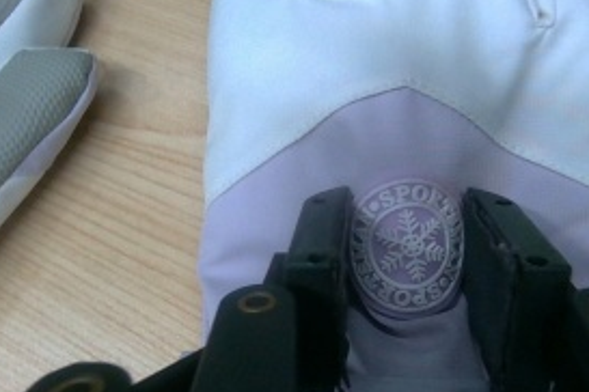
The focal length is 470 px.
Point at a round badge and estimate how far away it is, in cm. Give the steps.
Location: (406, 231)
Endpoints: (406, 182), (406, 317)
Size in the image = 317 - 182 = 135 px
Actual size ≈ 2.7 cm
Depth = focal length × actual size / size in the image = 470 × 2.7 / 135 = 9.4 cm
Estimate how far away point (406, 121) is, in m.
0.095
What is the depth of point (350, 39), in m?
0.100
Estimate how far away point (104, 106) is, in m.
0.153
